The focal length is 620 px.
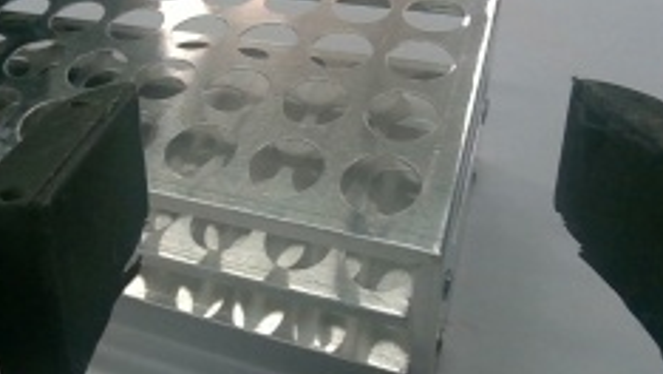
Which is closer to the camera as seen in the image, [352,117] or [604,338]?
[352,117]

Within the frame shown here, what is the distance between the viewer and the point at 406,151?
0.149 meters

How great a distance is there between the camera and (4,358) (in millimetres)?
75

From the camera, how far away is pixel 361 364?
17.9cm

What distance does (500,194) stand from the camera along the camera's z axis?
0.767 feet

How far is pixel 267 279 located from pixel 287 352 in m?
0.044

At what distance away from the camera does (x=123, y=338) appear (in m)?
0.208

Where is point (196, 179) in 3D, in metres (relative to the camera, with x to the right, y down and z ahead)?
(-0.033, -0.002, 0.149)

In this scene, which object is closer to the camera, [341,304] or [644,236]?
[644,236]

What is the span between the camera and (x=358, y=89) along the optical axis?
16.5 centimetres

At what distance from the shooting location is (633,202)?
8.8 cm

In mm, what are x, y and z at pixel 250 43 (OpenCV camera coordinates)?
(-24, -43, 182)

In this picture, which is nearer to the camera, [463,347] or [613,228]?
[613,228]

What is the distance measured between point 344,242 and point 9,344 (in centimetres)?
7.6

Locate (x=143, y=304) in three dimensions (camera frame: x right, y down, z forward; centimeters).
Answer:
(-6.5, 4.0, 21.3)

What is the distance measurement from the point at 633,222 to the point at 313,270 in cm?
9.3

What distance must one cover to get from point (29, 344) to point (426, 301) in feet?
0.307

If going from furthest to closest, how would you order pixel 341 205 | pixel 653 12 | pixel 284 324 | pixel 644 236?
pixel 653 12, pixel 284 324, pixel 341 205, pixel 644 236

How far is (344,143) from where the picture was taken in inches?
5.98

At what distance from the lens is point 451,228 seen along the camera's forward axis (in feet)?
0.476

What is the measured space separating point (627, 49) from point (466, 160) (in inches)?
6.58

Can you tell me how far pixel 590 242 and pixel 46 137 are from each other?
0.082 m

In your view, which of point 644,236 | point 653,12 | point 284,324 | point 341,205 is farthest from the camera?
point 653,12
